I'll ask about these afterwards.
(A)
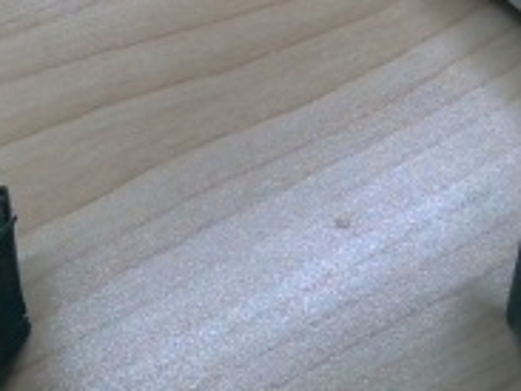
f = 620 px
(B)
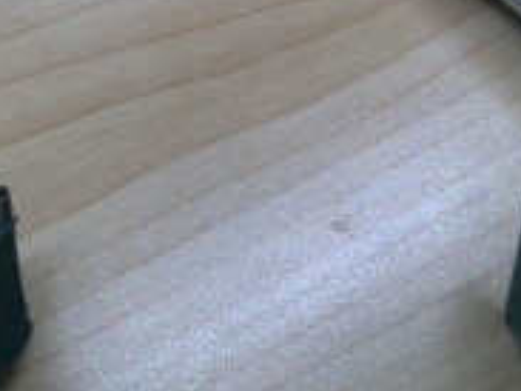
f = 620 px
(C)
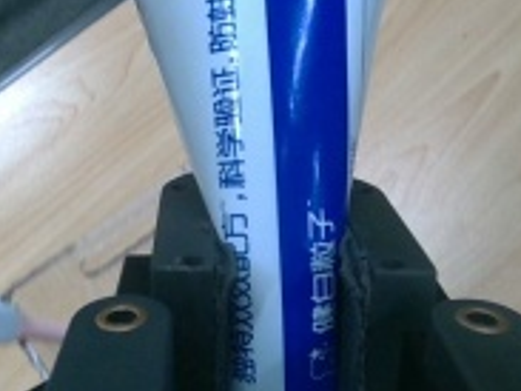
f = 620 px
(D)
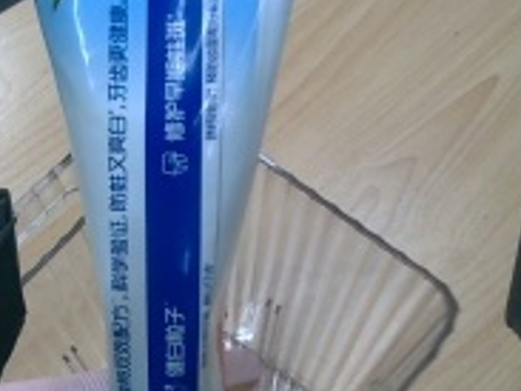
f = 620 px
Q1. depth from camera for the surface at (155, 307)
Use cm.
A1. 11.9

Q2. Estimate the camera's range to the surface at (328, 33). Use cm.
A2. 33.4

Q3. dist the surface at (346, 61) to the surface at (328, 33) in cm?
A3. 2.2

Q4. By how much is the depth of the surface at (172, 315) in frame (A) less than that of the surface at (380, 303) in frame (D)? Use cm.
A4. 4.7

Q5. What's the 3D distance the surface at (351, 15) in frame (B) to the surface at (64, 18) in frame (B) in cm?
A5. 6.1

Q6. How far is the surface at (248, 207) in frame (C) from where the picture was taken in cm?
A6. 8.6

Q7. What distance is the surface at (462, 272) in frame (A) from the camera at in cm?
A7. 11.1

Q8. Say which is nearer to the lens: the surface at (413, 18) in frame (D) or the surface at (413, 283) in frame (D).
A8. surface at (413, 283) in frame (D)

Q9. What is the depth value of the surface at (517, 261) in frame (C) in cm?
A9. 31.7

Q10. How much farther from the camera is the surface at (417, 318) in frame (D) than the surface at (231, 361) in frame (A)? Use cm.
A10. 4.3

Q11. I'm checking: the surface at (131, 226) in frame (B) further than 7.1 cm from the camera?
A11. yep

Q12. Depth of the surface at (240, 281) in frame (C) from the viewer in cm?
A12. 8.7

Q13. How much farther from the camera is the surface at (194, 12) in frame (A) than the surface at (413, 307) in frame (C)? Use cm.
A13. 5.4

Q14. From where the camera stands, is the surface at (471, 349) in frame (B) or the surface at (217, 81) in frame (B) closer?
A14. surface at (471, 349) in frame (B)

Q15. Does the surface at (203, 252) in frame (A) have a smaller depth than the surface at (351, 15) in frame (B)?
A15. yep

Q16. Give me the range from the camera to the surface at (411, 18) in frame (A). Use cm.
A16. 13.7

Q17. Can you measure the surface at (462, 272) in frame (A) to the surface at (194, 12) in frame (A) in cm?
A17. 7.6

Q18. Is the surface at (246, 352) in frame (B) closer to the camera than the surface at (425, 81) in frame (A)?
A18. yep

